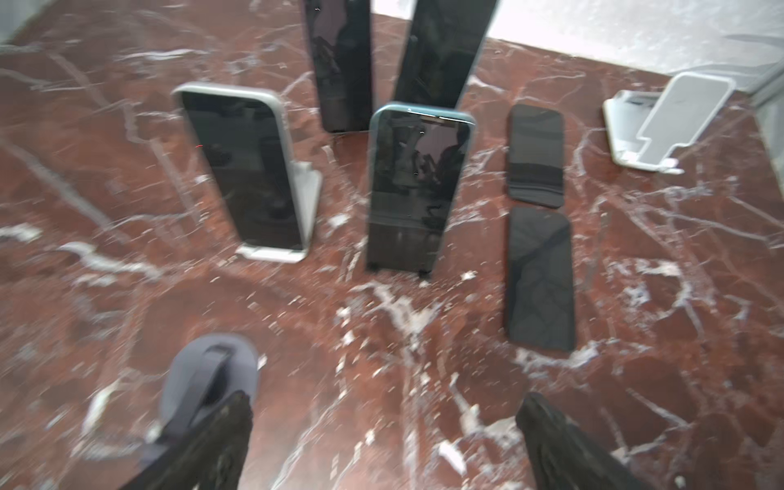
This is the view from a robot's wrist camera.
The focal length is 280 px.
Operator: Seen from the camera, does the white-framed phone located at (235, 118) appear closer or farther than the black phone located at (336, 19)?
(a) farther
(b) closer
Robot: (b) closer
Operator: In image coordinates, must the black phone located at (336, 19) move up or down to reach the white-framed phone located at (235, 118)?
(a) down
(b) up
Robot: (a) down
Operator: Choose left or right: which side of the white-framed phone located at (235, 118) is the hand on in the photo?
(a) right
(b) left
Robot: (a) right
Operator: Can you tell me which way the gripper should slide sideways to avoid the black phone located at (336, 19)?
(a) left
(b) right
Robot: (b) right
